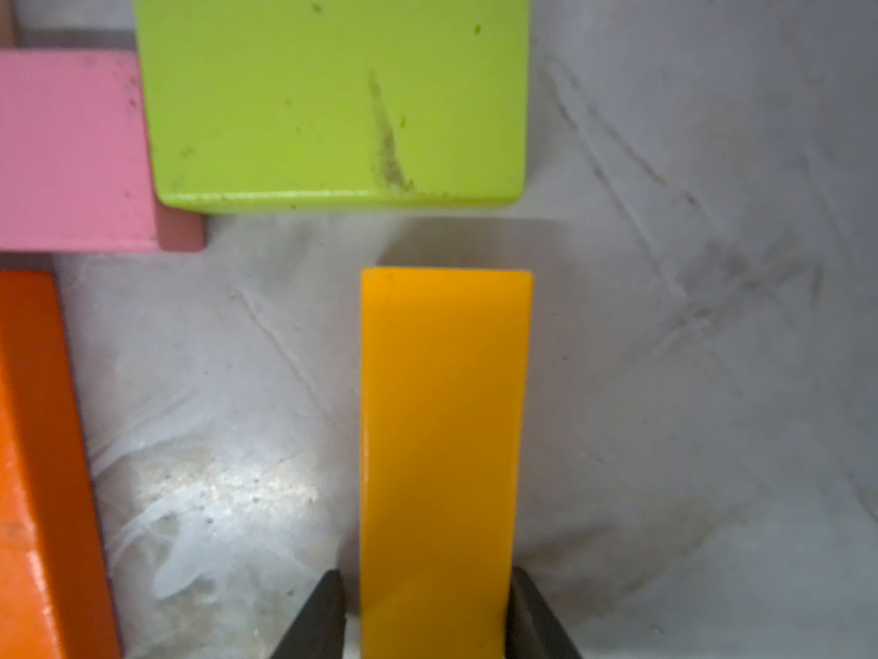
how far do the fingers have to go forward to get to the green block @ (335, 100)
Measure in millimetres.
13 millimetres

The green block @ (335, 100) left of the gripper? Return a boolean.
True

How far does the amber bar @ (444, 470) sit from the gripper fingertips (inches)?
1.5 inches

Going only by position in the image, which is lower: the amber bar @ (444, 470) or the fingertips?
The fingertips

